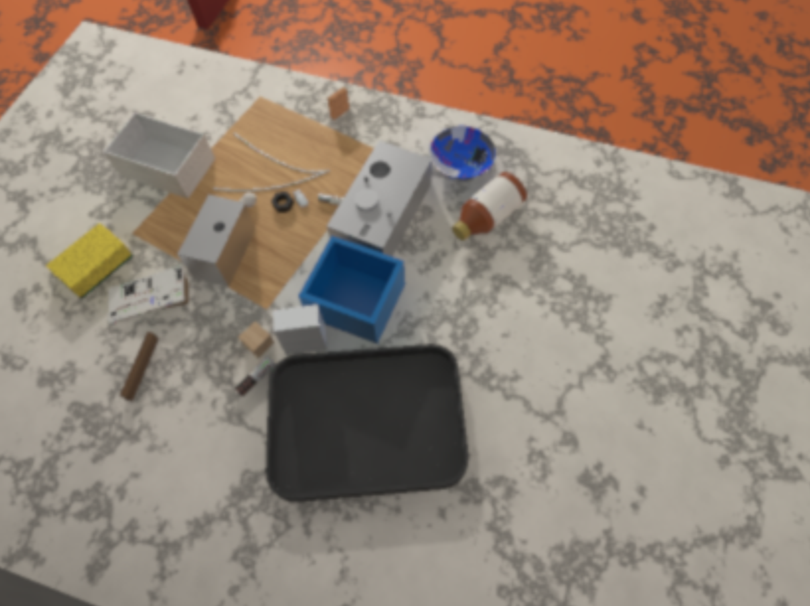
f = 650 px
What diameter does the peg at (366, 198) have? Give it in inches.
1.4 inches

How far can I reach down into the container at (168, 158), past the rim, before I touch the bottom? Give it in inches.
2.5 inches

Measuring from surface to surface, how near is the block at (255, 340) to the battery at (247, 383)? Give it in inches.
0.4 inches

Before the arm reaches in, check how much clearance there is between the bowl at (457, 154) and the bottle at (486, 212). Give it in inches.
0.7 inches

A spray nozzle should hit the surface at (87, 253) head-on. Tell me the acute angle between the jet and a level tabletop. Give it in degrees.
90°

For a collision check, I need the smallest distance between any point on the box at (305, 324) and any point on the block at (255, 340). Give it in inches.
0.6 inches

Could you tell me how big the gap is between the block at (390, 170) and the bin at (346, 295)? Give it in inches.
0.5 inches

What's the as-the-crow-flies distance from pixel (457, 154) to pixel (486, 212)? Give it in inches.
6.5 inches

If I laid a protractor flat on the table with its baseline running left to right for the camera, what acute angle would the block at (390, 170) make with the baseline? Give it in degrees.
65°

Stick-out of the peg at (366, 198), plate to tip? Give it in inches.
0.4 inches

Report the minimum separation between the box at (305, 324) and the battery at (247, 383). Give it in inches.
0.8 inches

